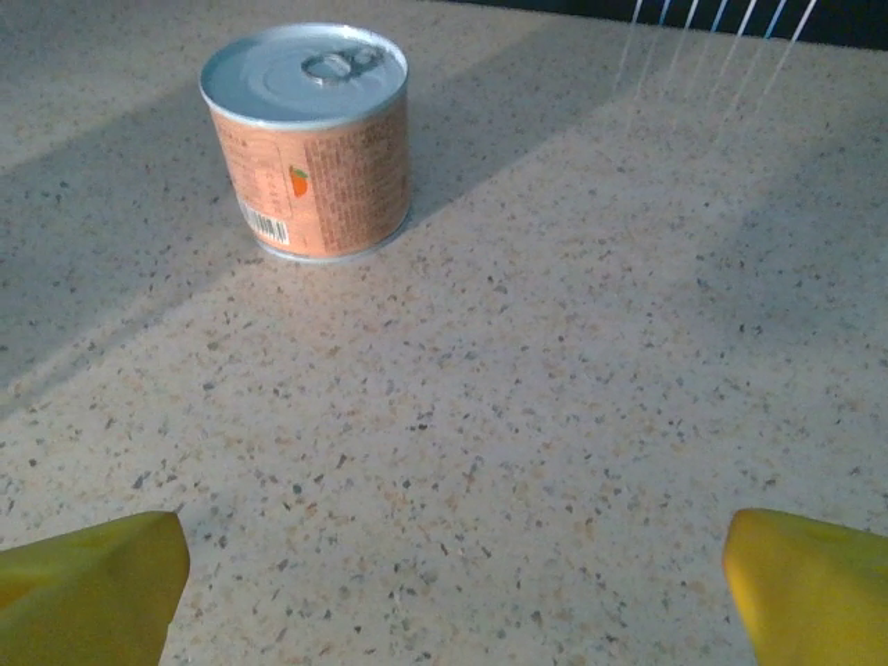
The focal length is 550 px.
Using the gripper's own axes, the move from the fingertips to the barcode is 0.071 m left, 0.017 m up and 0.142 m forward.
